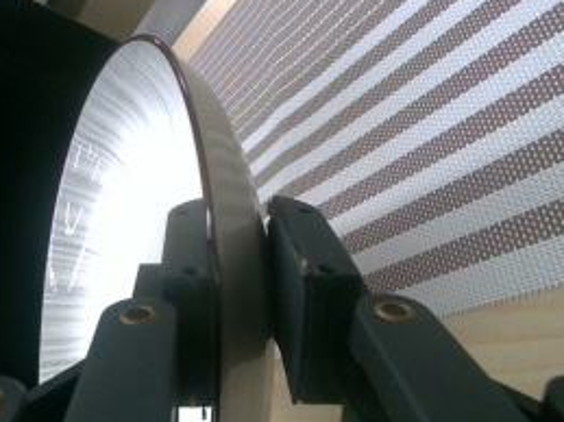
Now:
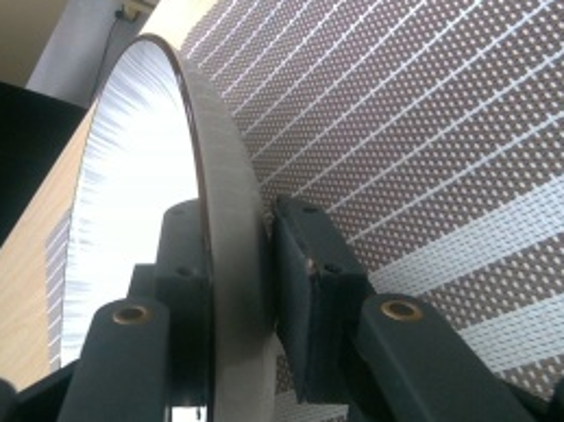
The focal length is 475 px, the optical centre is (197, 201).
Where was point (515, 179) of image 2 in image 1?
out of view
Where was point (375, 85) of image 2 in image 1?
out of view
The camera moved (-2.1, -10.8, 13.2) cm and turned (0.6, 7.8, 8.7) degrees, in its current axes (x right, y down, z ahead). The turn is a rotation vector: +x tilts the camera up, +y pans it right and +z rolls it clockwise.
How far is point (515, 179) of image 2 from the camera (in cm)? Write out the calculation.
Same point in image 1: out of view, so can't triangulate
Estimated depth ~ 11.3 cm
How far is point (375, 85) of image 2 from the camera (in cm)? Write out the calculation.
Same point in image 1: out of view, so can't triangulate
Estimated depth ~ 14.9 cm
